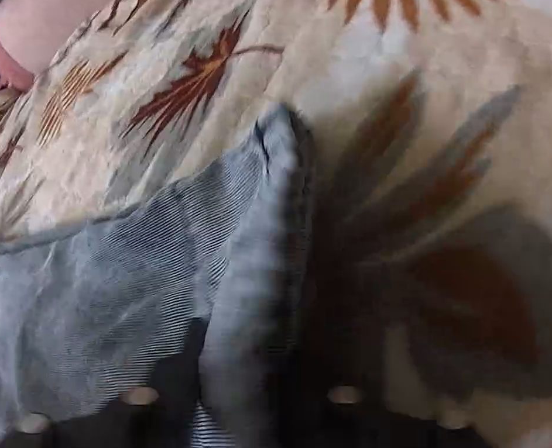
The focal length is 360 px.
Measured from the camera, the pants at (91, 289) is 0.173 m away.
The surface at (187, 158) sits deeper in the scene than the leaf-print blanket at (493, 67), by 0.066 m.
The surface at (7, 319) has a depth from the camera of 0.206 m.
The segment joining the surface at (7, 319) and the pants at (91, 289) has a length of 0.110 m.
